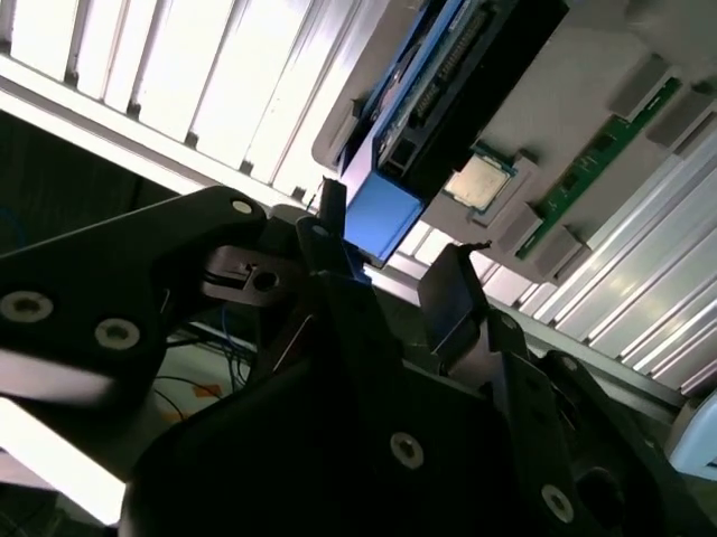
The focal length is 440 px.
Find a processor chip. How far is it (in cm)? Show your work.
Pixel: (476, 185)
Edges: (461, 202), (494, 162)
Apparent span = √((494 − 461)² + (202 − 162)²) = 52 px
Real span ≈ 3.2 cm
Distance = focal length × real span ÷ apparent span = 440 × 3.2 ÷ 52 = 27.1 cm
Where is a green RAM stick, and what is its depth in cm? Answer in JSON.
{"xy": [618, 131], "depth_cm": 26.7}
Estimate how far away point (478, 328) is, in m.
0.117
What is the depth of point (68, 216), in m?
1.243
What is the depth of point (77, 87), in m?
0.282
